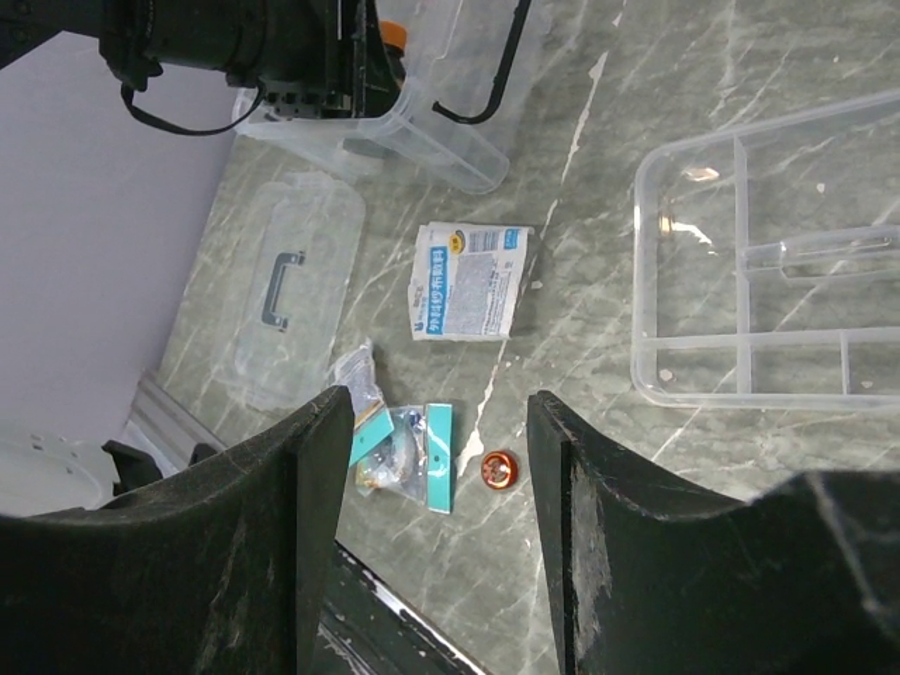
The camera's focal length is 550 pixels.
gripper tip distance to the orange cap at 395,35 (inches): 15
